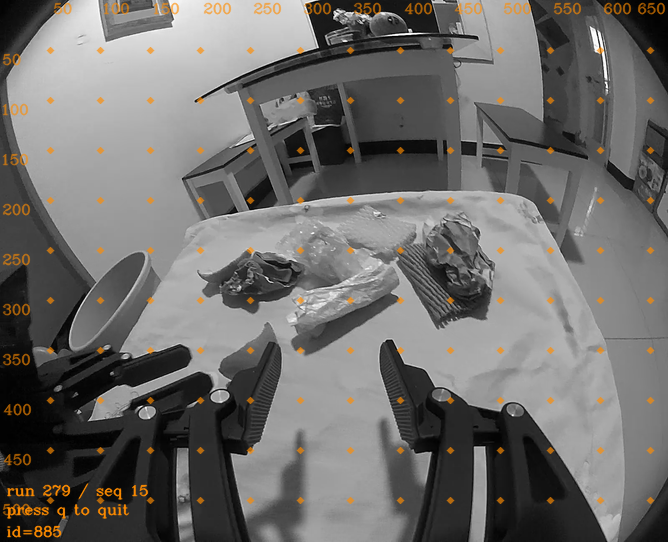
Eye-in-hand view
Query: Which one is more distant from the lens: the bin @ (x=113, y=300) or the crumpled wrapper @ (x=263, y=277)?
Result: The bin
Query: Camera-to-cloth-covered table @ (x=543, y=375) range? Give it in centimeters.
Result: 12.9 cm
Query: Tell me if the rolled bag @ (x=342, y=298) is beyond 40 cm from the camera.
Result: No
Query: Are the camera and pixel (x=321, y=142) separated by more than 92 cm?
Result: Yes
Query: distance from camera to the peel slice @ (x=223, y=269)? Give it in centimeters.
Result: 27.2 cm
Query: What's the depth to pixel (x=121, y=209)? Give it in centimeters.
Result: 76.1 cm
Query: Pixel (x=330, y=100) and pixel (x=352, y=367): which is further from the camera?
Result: Pixel (x=330, y=100)
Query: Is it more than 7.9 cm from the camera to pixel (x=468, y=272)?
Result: Yes
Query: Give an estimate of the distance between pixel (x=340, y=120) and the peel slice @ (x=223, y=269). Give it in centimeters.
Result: 167.0 cm
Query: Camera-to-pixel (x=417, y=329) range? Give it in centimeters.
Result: 19.3 cm
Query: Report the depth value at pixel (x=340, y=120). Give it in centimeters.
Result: 151.5 cm
